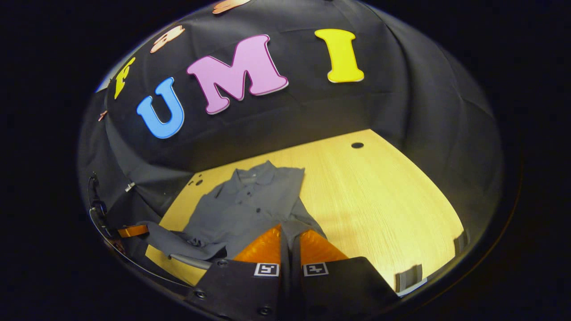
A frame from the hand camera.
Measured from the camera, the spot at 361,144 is 0.53 metres away.
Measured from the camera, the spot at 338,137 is 0.64 metres away.
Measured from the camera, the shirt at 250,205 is 0.39 metres away.
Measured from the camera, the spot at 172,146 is 0.59 metres away.
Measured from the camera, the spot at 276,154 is 0.69 metres away.
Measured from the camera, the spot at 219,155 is 0.70 metres away.
